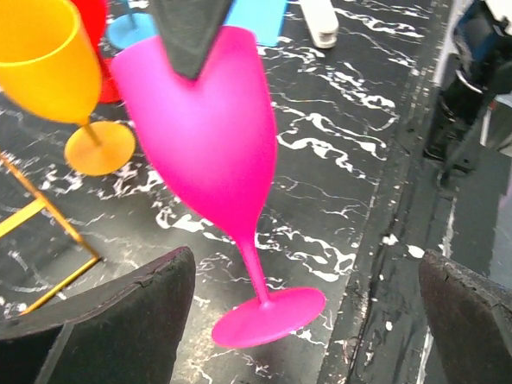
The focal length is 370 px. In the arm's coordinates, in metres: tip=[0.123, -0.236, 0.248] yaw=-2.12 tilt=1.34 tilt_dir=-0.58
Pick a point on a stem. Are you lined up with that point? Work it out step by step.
Stem: pixel (246, 245)
Spot straight below the gripper: (288, 303)
Error right in the image ≈ -0.027 m
Error up in the image ≈ 0.031 m
Image right, in the arm's axes = (cos(yaw), sin(yaw)) = (cos(-2.12), sin(-2.12)) = (-0.522, -0.853)
Image up, in the arm's axes = (-sin(yaw), cos(yaw)) = (0.853, -0.522)
Move = error right × image right + error up × image up = -0.027 × (-0.522, -0.853) + 0.031 × (0.853, -0.522) = (0.041, 0.007) m
Goal = tip + move = (0.123, -0.236) + (0.041, 0.007) = (0.164, -0.229) m
Distance to move = √(0.041² + 0.007²) = 0.042 m
Lined up (within 0.02 m)? 0.042 ≥ 0.02, so no
